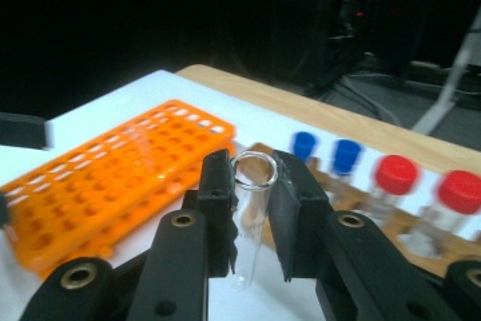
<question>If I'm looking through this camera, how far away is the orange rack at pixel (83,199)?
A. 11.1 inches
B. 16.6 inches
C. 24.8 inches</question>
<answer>A</answer>
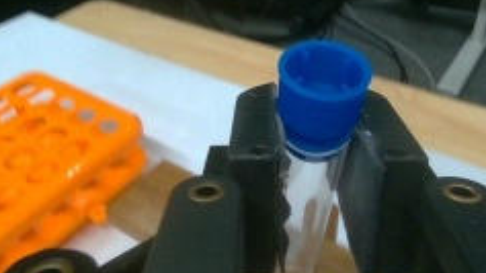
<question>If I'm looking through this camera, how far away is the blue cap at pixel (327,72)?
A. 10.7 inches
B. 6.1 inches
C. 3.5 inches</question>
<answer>C</answer>
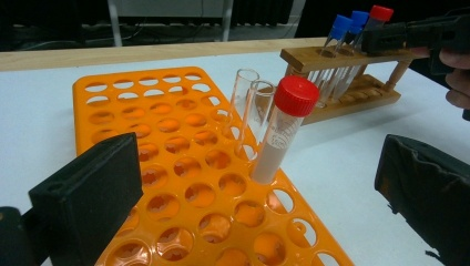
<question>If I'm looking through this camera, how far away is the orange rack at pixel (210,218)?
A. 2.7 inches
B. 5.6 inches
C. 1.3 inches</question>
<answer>B</answer>
